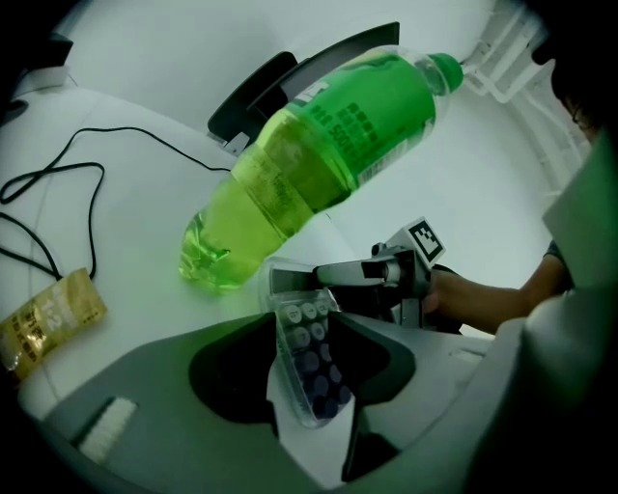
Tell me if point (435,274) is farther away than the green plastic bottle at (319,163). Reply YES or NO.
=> YES
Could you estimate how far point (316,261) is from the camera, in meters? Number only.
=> 0.325
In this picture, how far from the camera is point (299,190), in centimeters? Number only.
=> 6.4
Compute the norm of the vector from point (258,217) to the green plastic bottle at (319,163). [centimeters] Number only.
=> 3.8
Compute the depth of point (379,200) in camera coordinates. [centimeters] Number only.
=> 97.7
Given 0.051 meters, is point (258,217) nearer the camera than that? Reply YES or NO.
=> NO
